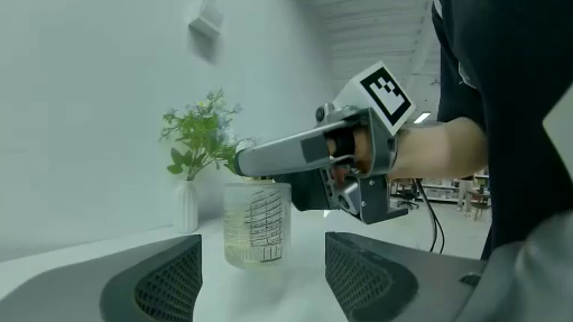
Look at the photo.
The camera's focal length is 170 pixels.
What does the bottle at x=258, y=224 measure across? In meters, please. Approx. 0.060 m
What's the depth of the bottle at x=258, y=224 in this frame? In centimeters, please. Approx. 13.9 cm
